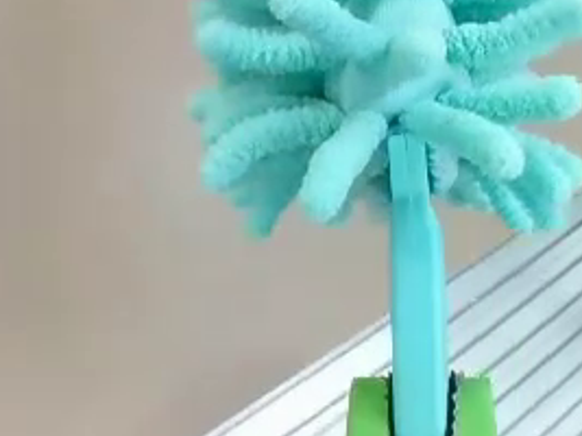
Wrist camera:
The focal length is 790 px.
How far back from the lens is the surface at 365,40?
0.13 m
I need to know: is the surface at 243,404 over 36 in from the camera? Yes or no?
no
